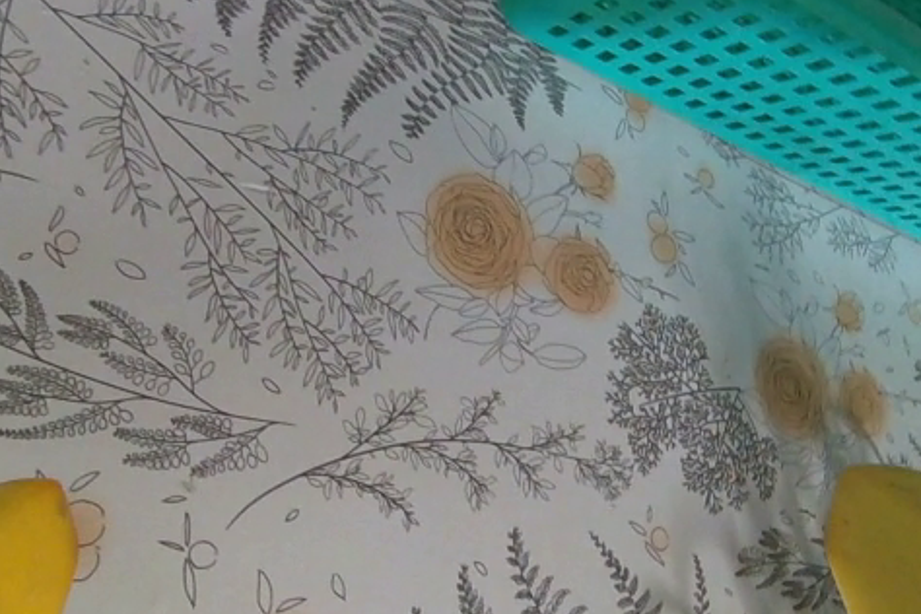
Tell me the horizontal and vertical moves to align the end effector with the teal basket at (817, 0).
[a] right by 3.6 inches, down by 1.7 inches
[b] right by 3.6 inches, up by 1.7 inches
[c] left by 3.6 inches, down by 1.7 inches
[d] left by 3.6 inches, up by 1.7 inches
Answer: [b] right by 3.6 inches, up by 1.7 inches
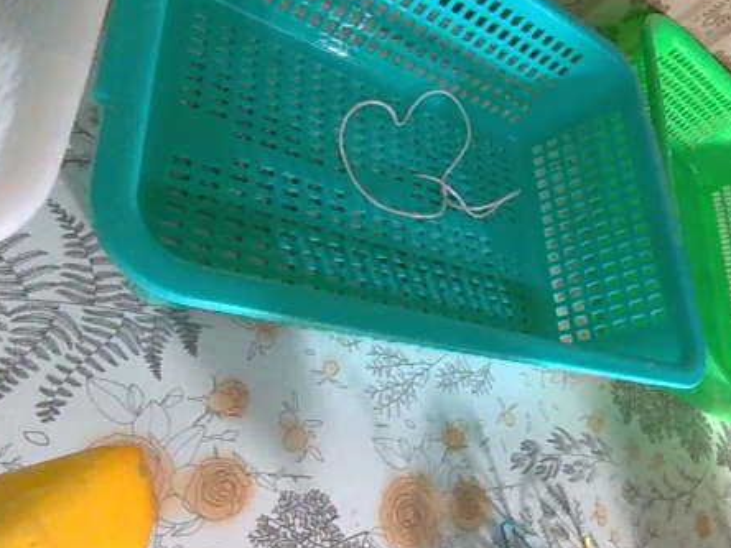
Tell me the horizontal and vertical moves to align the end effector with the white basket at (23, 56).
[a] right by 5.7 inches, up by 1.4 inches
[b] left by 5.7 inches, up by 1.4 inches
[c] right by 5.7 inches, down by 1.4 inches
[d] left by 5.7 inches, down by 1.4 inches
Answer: [b] left by 5.7 inches, up by 1.4 inches
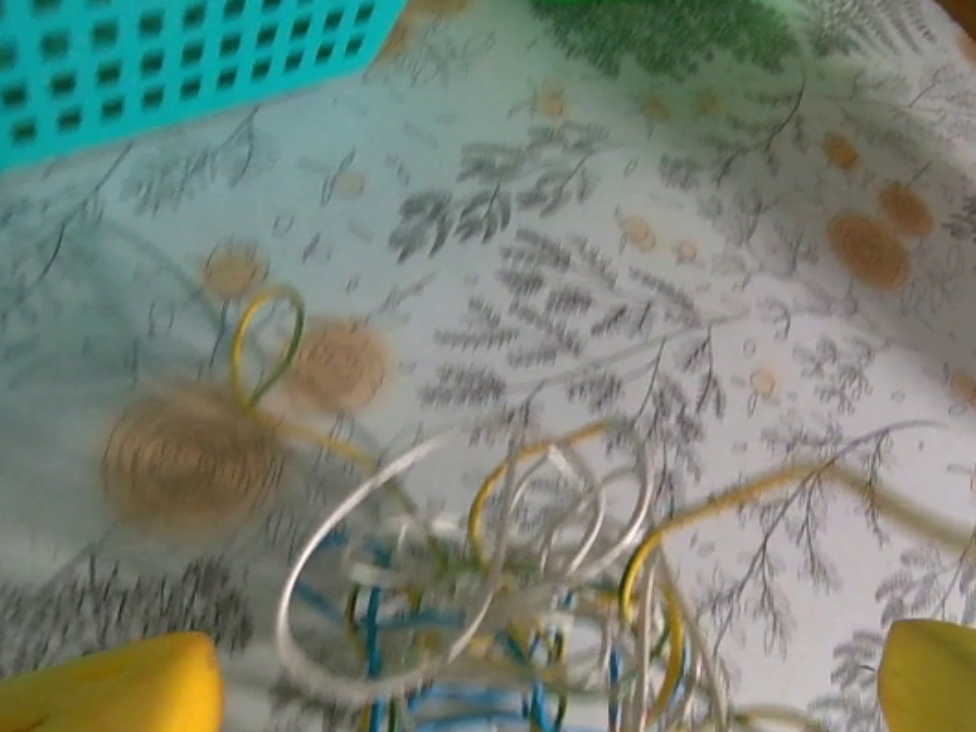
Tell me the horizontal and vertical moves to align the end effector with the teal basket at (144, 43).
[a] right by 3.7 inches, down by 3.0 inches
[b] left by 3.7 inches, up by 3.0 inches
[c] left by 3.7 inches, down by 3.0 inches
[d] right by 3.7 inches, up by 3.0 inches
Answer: [b] left by 3.7 inches, up by 3.0 inches
